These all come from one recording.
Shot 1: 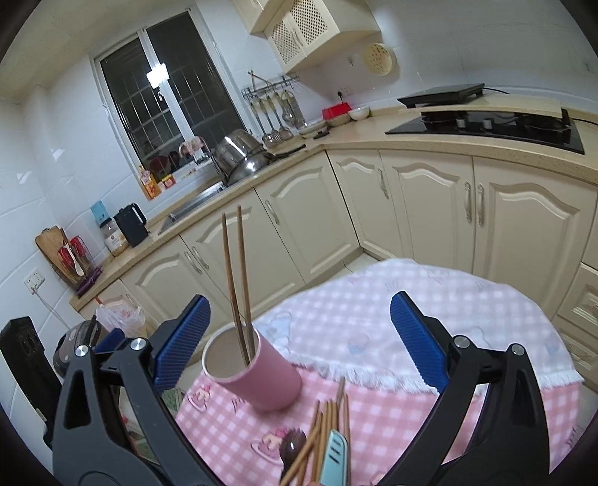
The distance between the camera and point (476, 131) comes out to 48 cm.
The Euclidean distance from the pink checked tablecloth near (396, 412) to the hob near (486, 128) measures 71 cm.
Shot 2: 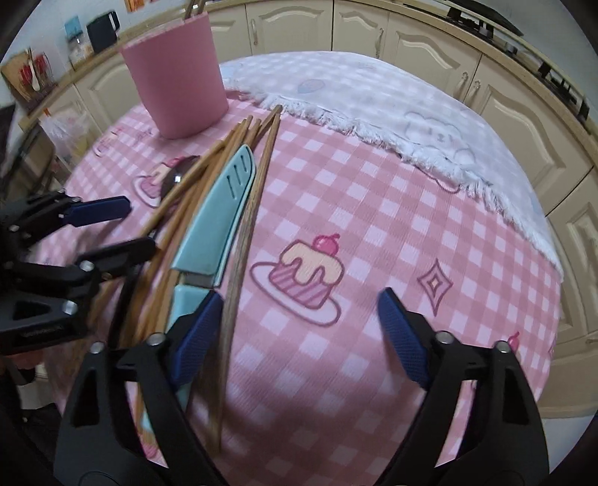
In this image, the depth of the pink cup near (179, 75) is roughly 13 cm.
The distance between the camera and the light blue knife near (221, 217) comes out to 13 cm.
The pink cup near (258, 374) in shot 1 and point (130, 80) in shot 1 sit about 193 cm from each other.
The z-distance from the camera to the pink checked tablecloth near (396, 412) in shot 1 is 17 cm.
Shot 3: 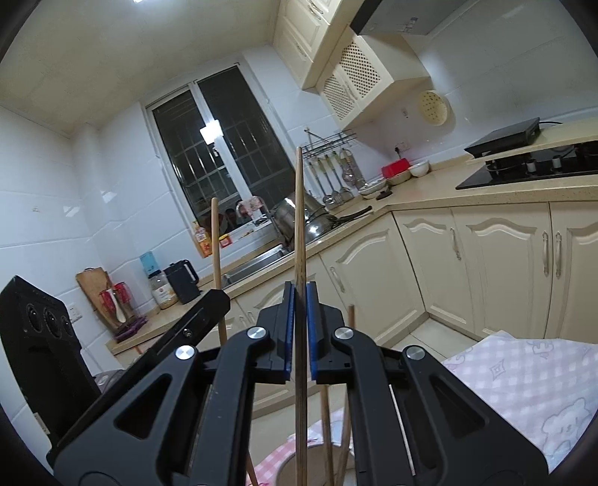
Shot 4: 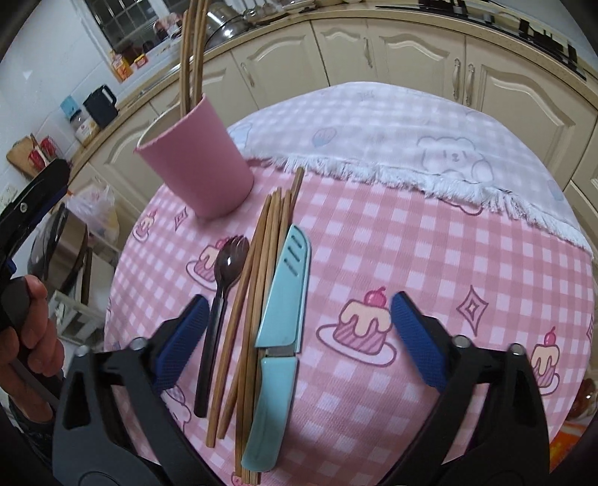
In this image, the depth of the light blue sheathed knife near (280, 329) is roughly 14 cm.
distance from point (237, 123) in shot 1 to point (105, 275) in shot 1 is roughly 136 cm
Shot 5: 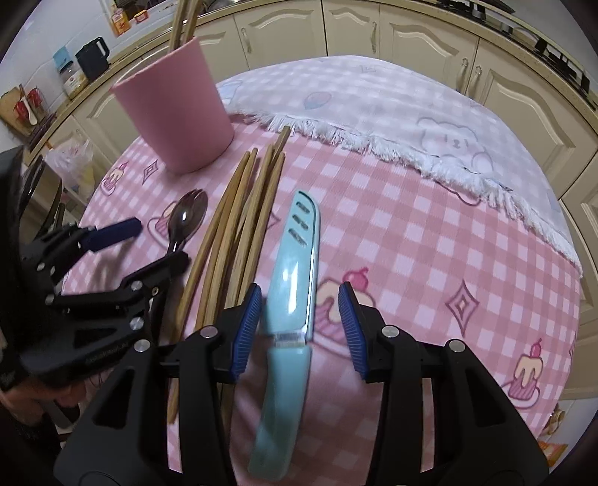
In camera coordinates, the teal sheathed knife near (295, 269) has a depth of 13 cm.
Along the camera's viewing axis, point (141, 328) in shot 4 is 18 cm out.
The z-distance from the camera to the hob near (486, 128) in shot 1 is 45 cm.
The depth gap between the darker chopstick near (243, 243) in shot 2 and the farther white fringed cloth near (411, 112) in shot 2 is 6 cm.
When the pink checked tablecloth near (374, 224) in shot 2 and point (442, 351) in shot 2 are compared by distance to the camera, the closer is point (442, 351) in shot 2.
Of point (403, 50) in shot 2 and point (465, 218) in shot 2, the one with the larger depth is point (403, 50) in shot 2.
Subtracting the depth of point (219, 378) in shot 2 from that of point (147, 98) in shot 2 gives 5 cm.
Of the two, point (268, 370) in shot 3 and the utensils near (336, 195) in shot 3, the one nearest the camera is point (268, 370) in shot 3.
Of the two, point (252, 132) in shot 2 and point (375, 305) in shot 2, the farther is point (252, 132) in shot 2.
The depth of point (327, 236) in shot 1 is 134 cm.
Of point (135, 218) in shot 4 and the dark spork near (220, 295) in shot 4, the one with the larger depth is point (135, 218) in shot 4.
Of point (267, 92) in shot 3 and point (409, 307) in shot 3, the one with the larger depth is point (267, 92) in shot 3.
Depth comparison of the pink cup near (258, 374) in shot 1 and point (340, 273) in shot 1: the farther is point (340, 273) in shot 1.
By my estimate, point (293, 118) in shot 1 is 158 cm from the camera.
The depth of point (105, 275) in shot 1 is 91 cm.
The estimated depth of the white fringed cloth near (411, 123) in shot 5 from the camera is 18 cm.
